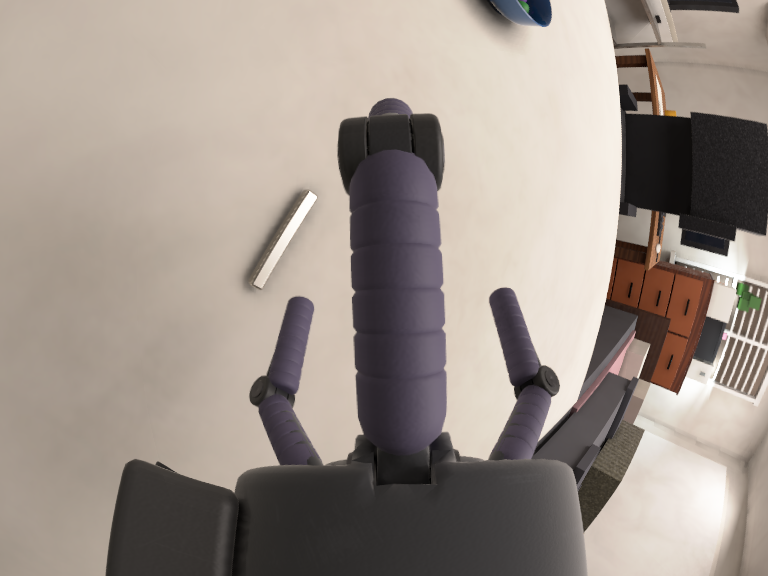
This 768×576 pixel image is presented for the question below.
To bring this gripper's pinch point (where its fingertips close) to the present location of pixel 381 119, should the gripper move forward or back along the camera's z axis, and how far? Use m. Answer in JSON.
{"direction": "back", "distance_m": 0.087}

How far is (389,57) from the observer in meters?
0.213

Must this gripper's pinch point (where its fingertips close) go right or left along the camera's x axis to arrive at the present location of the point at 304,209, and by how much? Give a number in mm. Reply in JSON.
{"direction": "left", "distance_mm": 59}

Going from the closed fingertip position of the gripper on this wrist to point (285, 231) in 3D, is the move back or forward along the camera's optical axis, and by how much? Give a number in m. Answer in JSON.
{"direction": "forward", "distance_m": 0.065}

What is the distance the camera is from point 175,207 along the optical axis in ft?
0.524

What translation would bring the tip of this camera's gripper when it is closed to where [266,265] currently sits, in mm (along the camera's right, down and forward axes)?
(-83, 0, 64)

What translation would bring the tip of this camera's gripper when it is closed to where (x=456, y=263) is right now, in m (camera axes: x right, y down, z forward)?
(0.068, -0.010, 0.184)

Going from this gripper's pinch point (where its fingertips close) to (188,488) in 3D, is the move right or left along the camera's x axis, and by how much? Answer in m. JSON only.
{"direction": "left", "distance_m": 0.039}

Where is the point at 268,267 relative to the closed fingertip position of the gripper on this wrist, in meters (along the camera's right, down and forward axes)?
(-0.082, 0.001, 0.065)

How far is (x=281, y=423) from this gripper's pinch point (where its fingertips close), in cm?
8.2

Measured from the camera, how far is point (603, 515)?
149.9cm

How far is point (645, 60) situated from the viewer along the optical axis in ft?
3.373

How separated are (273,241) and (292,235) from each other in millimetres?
13

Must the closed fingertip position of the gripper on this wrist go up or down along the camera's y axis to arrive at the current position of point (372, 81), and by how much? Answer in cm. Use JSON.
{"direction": "up", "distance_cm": 14.8}

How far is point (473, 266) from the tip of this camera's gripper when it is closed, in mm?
222

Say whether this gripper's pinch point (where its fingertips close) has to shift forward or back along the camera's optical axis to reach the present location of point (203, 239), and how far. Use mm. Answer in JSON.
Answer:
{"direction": "forward", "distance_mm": 44}

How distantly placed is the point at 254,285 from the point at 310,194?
0.071 m

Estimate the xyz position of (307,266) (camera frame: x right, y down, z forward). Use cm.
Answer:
(-5.5, -1.6, 22.4)

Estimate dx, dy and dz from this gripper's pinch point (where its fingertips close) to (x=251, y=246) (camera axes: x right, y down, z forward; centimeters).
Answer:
(-9.4, -1.3, 6.4)
